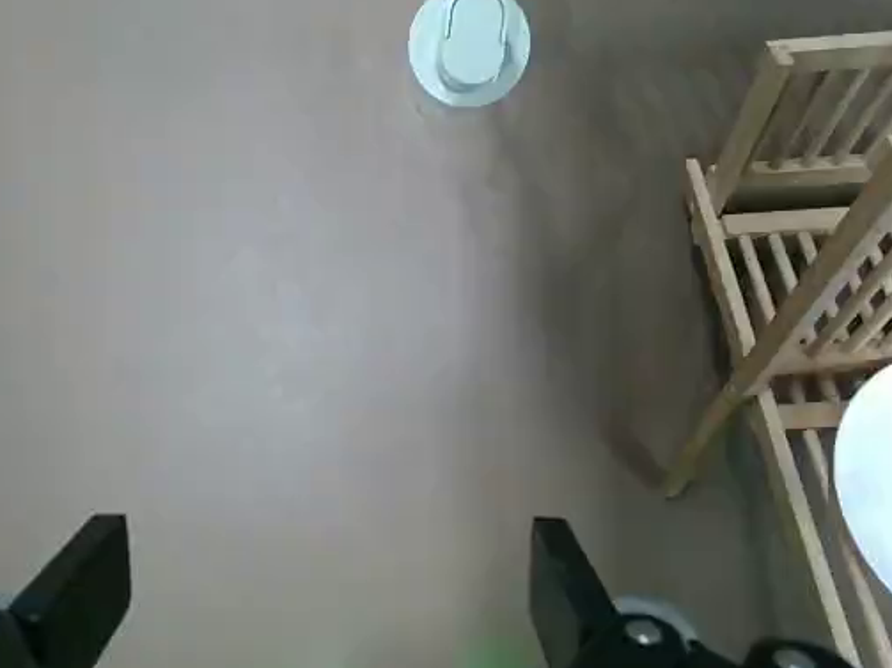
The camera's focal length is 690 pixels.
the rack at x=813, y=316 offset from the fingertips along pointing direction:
232 mm
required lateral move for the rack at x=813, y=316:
right
